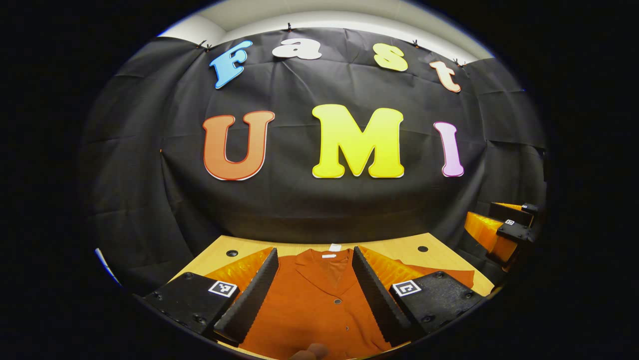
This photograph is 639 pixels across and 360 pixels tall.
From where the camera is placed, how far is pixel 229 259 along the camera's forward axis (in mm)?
433

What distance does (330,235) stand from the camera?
1.922 ft

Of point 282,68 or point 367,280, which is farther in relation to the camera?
point 282,68

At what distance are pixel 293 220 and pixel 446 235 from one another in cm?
78.1

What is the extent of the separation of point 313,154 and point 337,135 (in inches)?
4.31

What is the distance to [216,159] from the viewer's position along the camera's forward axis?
0.528 meters

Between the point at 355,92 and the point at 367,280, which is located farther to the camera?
the point at 355,92

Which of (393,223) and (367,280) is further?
(393,223)

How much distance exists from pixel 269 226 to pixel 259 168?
253 millimetres

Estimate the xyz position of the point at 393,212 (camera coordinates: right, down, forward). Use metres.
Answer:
(0.300, 0.136, 0.581)

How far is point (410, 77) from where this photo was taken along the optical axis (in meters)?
0.497

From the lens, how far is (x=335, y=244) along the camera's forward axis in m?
0.584

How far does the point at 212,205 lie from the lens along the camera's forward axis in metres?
0.558

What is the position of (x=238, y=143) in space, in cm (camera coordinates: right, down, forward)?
(-29.6, -16.2, 52.6)

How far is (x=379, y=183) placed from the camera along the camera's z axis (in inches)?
20.99

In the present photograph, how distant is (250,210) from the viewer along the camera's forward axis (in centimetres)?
56.2

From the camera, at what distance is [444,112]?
1.644 ft

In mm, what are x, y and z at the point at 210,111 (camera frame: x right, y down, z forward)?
(-457, -343, 503)

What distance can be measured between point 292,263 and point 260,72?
0.839 meters

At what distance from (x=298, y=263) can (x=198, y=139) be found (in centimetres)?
67.4

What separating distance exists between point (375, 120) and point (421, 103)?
0.293m
